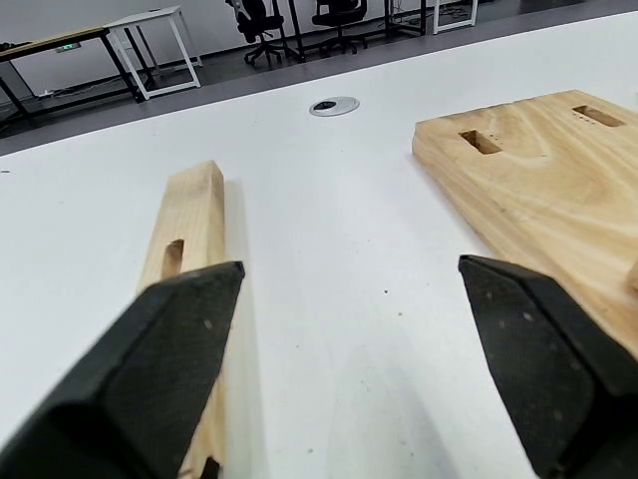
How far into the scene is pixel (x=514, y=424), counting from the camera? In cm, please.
7.0 cm
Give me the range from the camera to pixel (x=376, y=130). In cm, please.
30.1 cm
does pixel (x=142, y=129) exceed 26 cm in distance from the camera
Yes
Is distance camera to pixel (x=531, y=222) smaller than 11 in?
Yes
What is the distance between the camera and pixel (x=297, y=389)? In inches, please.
5.0 in
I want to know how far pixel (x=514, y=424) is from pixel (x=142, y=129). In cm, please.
46.5 cm
